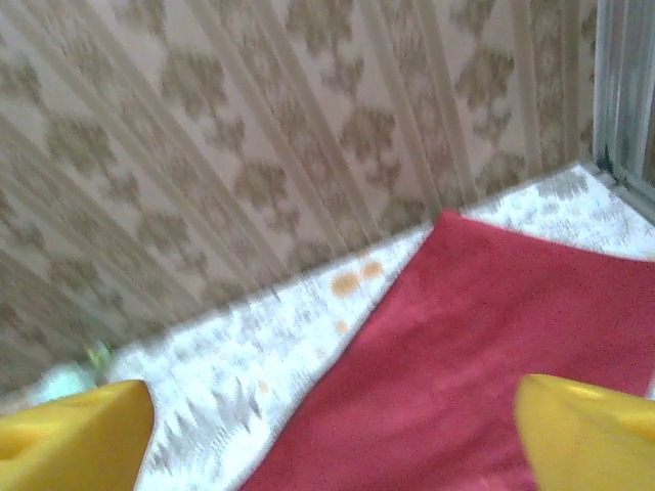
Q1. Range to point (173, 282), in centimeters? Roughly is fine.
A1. About 56 cm

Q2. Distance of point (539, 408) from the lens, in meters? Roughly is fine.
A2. About 0.09 m

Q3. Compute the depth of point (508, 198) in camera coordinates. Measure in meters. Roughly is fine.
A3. About 0.52 m

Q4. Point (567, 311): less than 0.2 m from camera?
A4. No

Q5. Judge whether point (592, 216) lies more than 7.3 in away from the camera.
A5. Yes

